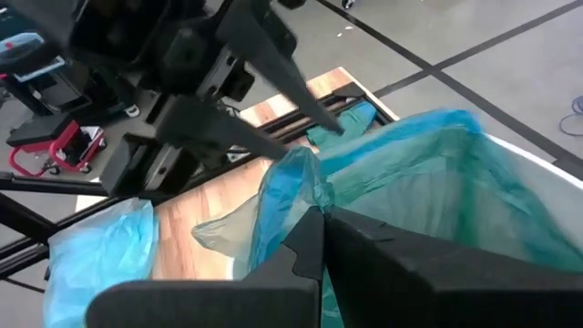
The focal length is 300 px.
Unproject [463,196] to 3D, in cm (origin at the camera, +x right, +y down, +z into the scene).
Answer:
(9.9, 1.7, 17.0)

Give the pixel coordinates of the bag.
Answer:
(302, 188)

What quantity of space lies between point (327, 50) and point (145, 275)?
85.08 inches

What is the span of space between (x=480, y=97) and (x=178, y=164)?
1866mm

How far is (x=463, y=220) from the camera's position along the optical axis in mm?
169

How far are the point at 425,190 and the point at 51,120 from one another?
7.973 feet

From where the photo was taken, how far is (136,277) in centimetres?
50.2

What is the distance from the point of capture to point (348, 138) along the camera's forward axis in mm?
611

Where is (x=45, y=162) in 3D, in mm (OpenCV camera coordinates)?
(-1655, -24, 1948)

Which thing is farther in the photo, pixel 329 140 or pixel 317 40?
pixel 317 40

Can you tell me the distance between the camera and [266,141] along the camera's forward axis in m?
0.157

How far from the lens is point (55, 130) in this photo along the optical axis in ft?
5.977

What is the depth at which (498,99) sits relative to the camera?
5.241 feet

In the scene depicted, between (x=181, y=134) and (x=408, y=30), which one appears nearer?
(x=181, y=134)

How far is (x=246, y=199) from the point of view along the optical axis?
595mm

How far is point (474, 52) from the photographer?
6.185 feet

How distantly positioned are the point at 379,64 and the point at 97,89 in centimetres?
212.0

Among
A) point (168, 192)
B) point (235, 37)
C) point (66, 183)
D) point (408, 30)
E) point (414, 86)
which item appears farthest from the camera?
point (408, 30)
